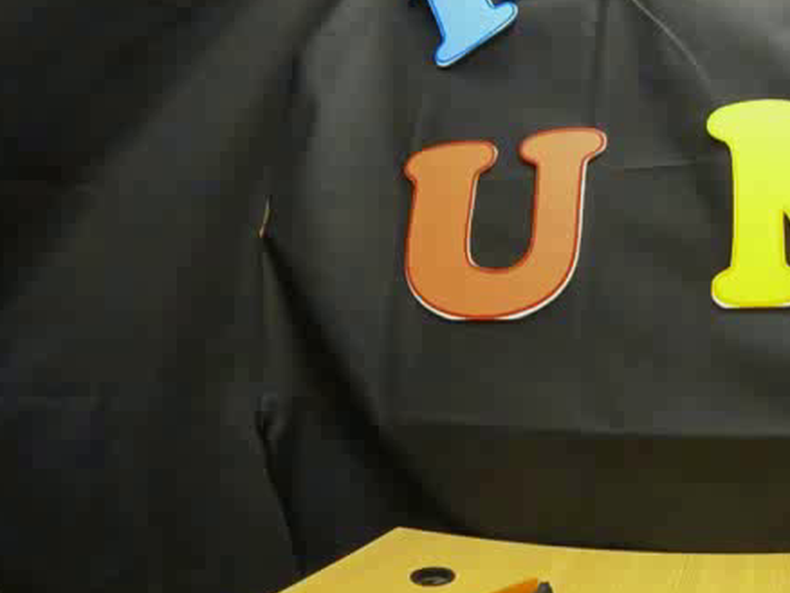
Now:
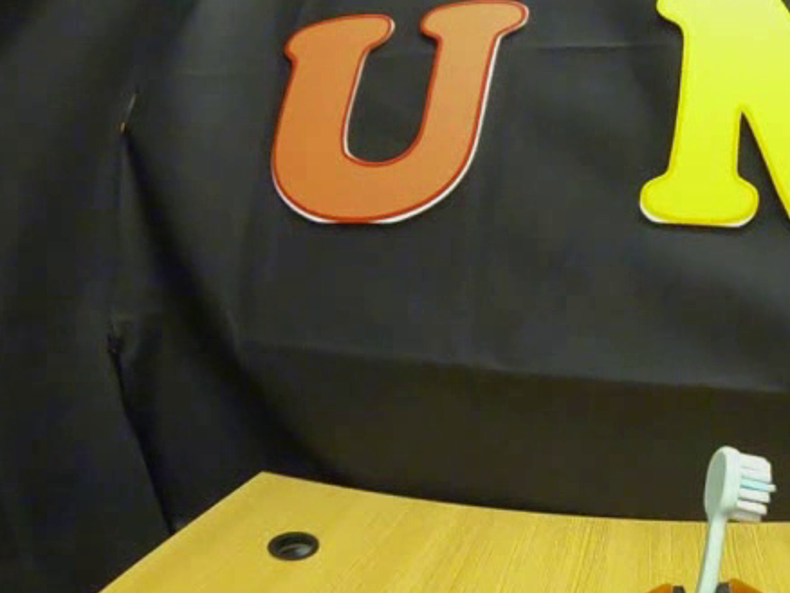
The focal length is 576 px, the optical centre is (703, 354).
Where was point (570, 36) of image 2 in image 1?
[641, 158]
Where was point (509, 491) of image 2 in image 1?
[618, 533]
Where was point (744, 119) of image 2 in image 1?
[786, 218]
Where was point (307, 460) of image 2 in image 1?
[439, 517]
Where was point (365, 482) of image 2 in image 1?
[490, 533]
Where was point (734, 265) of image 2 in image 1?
out of view
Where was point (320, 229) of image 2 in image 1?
[453, 325]
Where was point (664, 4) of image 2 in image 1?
[713, 126]
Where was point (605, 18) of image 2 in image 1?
[666, 140]
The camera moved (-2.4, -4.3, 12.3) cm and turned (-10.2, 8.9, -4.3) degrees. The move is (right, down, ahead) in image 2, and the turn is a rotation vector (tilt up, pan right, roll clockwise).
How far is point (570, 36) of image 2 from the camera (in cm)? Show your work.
Same point in image 1: (641, 158)
Lens distortion: too large to triangulate
Depth ≈ 47.1 cm
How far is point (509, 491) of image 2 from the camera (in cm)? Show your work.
Same point in image 1: (618, 533)
Lens distortion: too large to triangulate
Depth ≈ 55.3 cm
